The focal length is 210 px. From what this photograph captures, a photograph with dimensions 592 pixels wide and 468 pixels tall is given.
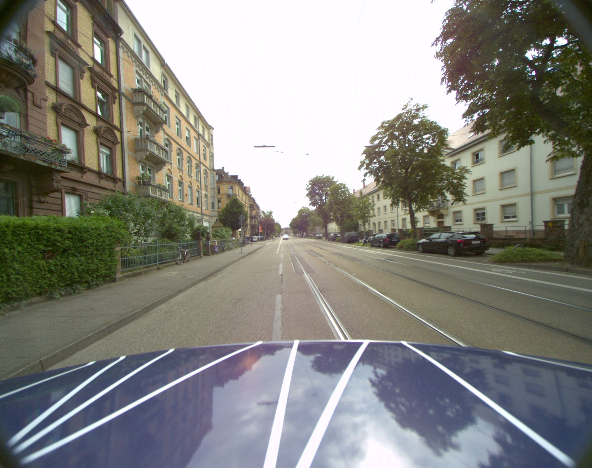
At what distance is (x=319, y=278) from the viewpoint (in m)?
7.46

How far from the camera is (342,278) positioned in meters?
7.28

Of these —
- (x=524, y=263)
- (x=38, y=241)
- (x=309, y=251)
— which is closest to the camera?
(x=38, y=241)

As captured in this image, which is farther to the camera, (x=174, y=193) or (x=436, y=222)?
(x=436, y=222)

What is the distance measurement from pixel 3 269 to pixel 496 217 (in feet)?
96.9

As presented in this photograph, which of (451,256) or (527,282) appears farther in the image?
(451,256)

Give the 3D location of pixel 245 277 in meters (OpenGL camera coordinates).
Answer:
(-2.20, -1.72, -8.82)

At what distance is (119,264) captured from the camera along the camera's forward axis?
7365 mm

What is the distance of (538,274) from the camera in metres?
7.04

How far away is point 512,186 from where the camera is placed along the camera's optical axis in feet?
59.7

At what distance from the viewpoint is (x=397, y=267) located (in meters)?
8.91

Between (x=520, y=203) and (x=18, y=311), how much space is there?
28.7m

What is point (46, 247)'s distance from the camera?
5.06m

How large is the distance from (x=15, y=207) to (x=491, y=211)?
33344 mm

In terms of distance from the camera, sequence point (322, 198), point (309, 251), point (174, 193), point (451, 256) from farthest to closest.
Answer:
point (322, 198), point (174, 193), point (309, 251), point (451, 256)

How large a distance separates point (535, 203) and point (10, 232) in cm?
2809

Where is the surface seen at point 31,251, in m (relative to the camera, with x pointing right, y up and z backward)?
(-6.09, -0.36, -4.77)

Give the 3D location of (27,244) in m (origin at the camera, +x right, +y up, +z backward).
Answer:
(-6.06, -0.19, -4.66)

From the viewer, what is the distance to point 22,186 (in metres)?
9.48

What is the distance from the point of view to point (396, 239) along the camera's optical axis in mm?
19113

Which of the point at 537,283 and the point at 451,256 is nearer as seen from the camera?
the point at 537,283

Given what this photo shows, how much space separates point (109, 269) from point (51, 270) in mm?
1590

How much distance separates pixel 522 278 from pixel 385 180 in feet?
47.1
